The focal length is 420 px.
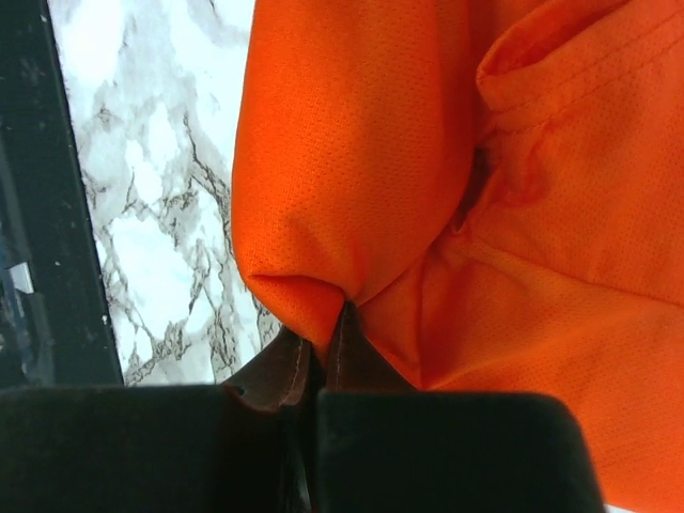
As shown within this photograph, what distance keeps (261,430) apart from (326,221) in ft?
0.198

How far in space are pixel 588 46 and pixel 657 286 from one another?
68 millimetres

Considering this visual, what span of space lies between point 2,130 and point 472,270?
22.6 cm

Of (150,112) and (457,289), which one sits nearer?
(457,289)

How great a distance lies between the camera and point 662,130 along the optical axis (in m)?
0.106

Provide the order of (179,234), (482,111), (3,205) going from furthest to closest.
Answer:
(3,205), (179,234), (482,111)

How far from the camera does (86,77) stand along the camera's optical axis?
17.9cm

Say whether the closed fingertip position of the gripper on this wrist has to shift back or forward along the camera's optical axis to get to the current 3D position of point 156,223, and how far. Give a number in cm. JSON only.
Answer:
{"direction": "forward", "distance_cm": 3.4}

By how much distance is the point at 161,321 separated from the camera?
0.636ft

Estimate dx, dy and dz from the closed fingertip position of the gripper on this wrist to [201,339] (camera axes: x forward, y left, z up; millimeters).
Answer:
(40, 59, -17)

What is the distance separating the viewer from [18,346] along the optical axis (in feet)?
0.742

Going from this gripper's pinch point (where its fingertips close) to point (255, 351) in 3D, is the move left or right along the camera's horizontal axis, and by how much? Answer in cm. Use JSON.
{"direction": "left", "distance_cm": 3.2}

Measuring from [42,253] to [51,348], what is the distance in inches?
2.04

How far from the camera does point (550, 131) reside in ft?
0.362

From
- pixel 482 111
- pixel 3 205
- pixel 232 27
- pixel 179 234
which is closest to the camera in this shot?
pixel 482 111

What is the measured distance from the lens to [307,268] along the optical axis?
103mm

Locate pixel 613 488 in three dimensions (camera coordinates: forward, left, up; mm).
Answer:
(132, -85, -73)

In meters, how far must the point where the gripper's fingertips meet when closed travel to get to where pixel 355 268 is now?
0.043

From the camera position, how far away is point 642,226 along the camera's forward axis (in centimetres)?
11.2

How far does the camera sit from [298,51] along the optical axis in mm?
91

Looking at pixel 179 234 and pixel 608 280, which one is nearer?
pixel 608 280

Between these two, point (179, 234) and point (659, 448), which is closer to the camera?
point (659, 448)

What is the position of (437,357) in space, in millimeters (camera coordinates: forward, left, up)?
(136, -30, -32)

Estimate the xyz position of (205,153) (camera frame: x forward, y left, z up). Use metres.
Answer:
(0.169, 0.056, 0.043)

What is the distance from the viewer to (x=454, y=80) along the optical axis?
0.352 feet

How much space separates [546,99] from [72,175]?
0.199 m

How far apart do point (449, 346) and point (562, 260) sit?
0.043 meters
